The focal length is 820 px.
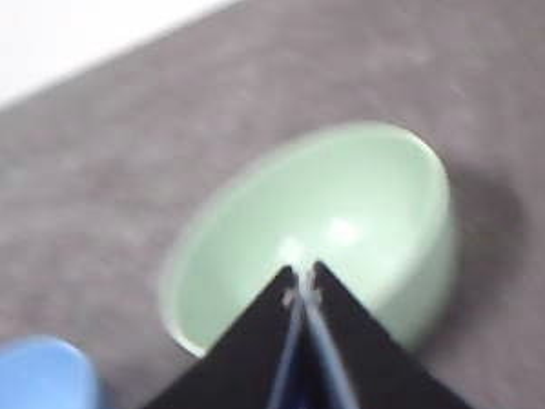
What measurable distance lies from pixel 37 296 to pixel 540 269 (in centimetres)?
34.9

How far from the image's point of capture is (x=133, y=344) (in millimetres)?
465

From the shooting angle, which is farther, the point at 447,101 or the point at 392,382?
the point at 447,101

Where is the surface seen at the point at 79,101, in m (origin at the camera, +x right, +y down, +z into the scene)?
(-0.198, -0.106, 0.846)

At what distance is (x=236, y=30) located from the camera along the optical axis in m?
0.766

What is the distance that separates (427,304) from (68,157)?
485mm

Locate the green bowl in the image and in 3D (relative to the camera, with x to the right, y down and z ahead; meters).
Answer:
[319, 232], at (0.024, 0.014, 0.421)

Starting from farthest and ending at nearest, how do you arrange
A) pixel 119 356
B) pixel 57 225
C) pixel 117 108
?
1. pixel 117 108
2. pixel 57 225
3. pixel 119 356

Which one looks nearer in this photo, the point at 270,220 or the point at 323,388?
the point at 323,388

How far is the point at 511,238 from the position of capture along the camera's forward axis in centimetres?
36.9

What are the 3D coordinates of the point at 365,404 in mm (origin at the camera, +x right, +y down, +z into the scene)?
(10, 21, 88)

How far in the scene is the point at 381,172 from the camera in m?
0.393

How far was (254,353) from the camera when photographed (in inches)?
3.95

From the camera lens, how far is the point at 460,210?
403 mm

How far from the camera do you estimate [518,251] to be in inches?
14.21

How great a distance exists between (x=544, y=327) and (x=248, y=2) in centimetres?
56.3

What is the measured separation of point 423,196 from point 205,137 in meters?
0.286

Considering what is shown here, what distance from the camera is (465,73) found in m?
0.494
